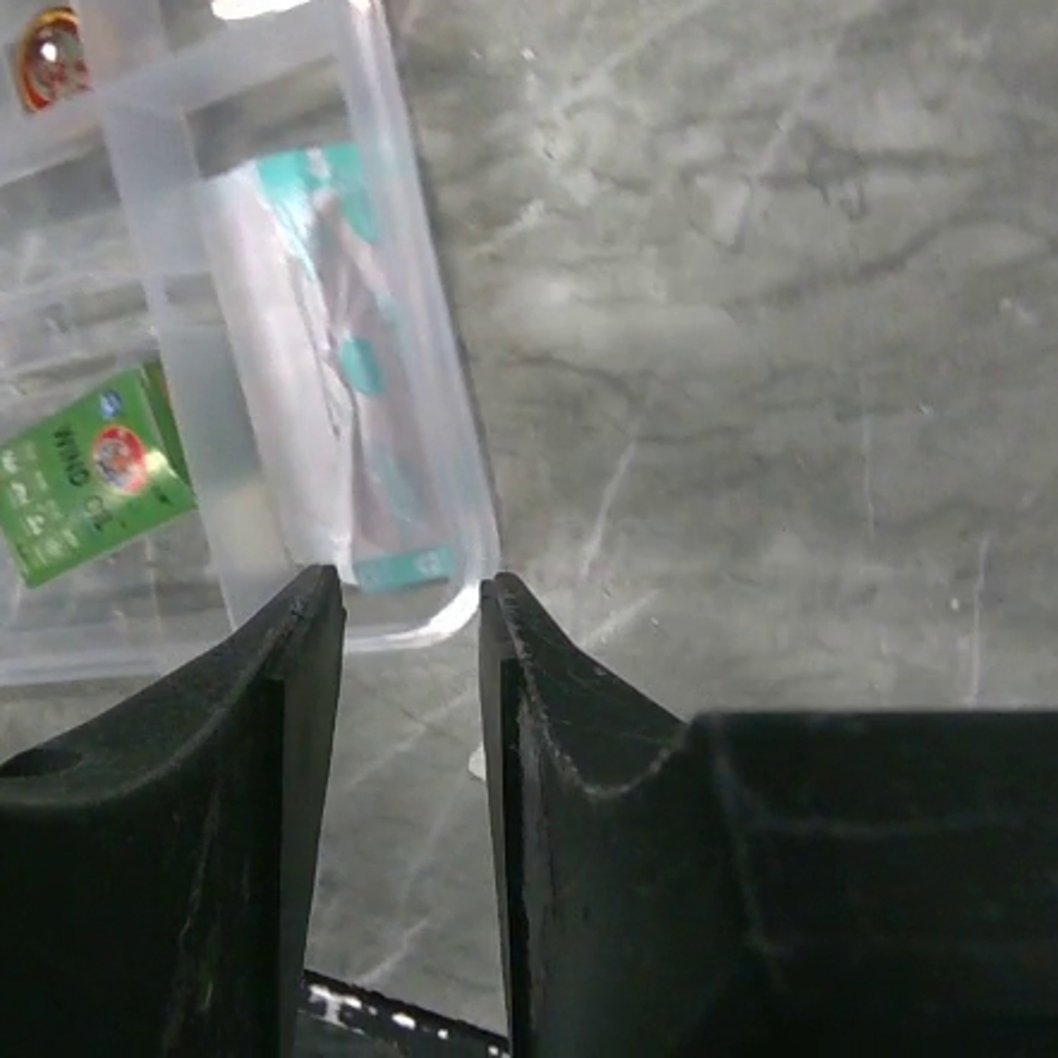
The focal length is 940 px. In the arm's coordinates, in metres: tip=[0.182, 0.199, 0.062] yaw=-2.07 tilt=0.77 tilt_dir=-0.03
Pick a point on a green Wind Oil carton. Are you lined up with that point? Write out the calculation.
Green Wind Oil carton: at (84, 482)
Where the gripper would land if it went straight down: (531, 509)
Gap right in the picture ≈ -0.098 m
Gap up in the picture ≈ 0.002 m
Picture right, in the arm's axes = (cos(yaw), sin(yaw)) = (cos(-2.07), sin(-2.07)) = (-0.479, -0.878)
Picture up, in the arm's axes = (-sin(yaw), cos(yaw)) = (0.878, -0.479)
Move = gap right · picture right + gap up · picture up = -0.098 · (-0.479, -0.878) + 0.002 · (0.878, -0.479) = (0.049, 0.085) m
Target = tip + move = (0.182, 0.199) + (0.049, 0.085) = (0.231, 0.284) m
Distance to move = √(0.049² + 0.085²) = 0.098 m
Lined up (within 0.02 m)? 0.098 ≥ 0.02, so no
